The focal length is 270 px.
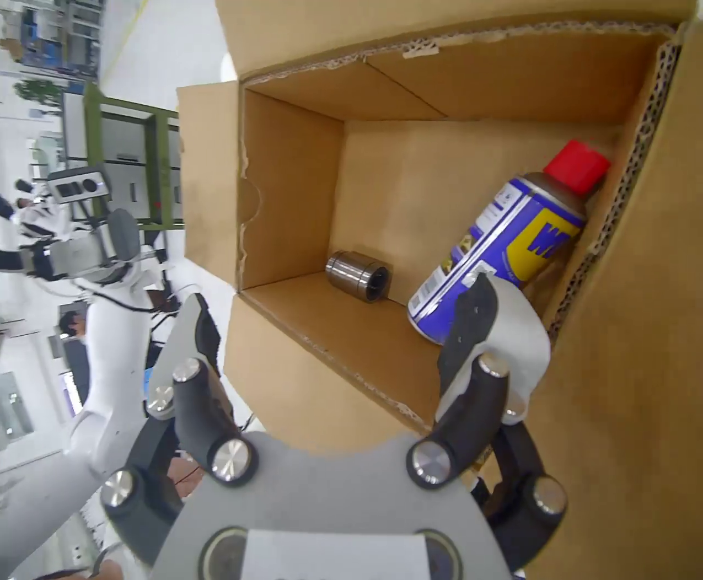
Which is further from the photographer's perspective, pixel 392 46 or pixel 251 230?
pixel 251 230

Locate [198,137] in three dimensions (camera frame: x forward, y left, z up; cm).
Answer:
(28.4, 17.7, 17.5)

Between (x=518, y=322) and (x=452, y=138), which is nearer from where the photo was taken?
(x=518, y=322)

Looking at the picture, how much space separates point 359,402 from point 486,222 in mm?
179

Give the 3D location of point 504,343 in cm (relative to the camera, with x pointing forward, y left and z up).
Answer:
(7.9, -4.5, -1.6)

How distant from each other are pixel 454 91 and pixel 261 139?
19.0 cm

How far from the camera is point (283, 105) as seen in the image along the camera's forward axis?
26.6 cm

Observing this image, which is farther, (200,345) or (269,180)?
(269,180)

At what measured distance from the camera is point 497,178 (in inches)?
9.89

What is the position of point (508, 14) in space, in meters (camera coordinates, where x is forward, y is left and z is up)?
(0.100, -0.067, 0.117)

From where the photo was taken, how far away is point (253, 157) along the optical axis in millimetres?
269

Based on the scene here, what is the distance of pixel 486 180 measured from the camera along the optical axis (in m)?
0.257

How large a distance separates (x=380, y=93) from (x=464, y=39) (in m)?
0.110

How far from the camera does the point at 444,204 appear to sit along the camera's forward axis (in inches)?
11.43

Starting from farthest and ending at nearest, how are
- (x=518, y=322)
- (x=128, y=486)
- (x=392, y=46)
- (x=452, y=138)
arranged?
1. (x=452, y=138)
2. (x=392, y=46)
3. (x=518, y=322)
4. (x=128, y=486)

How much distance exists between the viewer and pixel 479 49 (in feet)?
0.402

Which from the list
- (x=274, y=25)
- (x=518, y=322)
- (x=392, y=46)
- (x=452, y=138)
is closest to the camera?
(x=518, y=322)

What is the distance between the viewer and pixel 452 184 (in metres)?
0.279

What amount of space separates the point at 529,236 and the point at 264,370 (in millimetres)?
278

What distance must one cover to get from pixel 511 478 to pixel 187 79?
3061 mm

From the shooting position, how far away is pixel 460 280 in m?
0.234

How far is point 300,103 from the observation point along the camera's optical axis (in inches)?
10.63

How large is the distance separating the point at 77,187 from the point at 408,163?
419 mm
